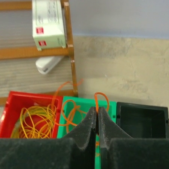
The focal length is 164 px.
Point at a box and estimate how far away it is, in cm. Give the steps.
Pixel: (47, 22)
Edges: (32, 25), (63, 22)
Apparent size = √((63 - 32)² + (25 - 22)²) = 31 px
True size ≈ 5.5 cm
Distance from the camera = focal length · true size / apparent size = 164 · 5.5 / 31 = 29.1 cm
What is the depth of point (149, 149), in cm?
3.3
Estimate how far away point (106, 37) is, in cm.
53.7
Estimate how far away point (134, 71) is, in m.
0.499
